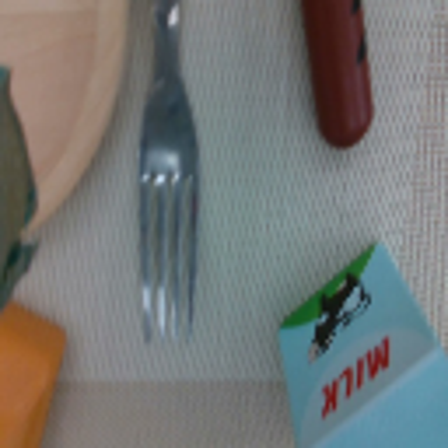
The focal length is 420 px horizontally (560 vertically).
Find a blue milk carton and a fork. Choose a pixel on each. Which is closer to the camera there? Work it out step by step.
Blue milk carton: at (365, 358), depth ~ 13.0 cm
Fork: at (162, 176), depth ~ 15.5 cm
Comparison: 13.0 < 15.5
Answer: blue milk carton
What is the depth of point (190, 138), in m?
0.154
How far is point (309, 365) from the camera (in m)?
0.143
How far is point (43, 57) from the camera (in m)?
0.145
